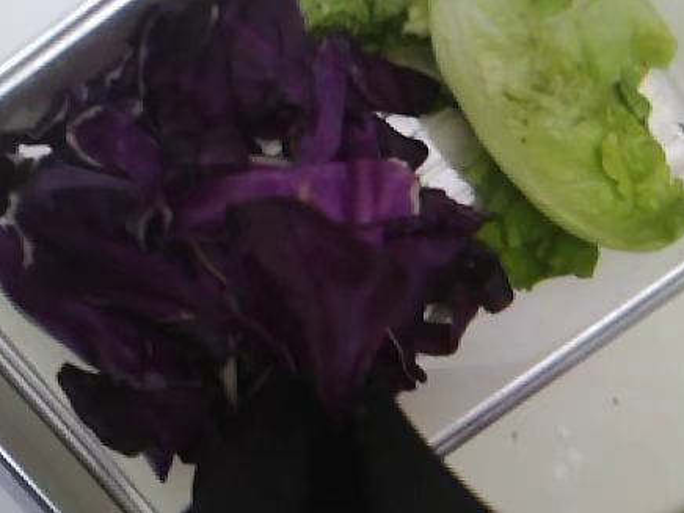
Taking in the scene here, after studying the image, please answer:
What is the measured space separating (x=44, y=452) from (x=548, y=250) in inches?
6.06

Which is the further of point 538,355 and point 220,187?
point 538,355

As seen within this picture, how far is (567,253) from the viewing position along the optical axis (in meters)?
0.21

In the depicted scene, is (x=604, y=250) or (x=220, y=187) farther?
(x=604, y=250)

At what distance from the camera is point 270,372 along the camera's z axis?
0.697 feet

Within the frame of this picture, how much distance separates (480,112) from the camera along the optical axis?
18.7 cm

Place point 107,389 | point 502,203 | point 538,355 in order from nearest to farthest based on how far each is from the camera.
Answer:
point 107,389 < point 502,203 < point 538,355

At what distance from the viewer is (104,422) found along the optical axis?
18.4 centimetres

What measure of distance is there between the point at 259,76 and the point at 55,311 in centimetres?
7.5

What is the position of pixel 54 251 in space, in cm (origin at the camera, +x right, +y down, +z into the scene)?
(-6.8, -0.1, 18.0)

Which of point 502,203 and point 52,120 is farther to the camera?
point 502,203

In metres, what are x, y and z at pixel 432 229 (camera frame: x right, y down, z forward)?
(0.024, -0.007, 0.204)

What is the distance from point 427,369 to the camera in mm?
232

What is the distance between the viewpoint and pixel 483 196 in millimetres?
218

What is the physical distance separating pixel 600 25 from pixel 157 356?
14.3 cm

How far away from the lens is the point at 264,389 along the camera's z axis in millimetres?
210

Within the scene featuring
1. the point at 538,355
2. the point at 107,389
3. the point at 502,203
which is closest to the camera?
the point at 107,389

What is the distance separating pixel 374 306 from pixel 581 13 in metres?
0.13

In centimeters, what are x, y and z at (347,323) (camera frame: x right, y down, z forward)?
(0.1, 1.0, 11.5)

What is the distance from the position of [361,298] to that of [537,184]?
0.09m

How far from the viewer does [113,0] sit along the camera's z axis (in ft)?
0.60

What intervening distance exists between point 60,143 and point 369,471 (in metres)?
0.14

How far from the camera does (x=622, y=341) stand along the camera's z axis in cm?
23.7
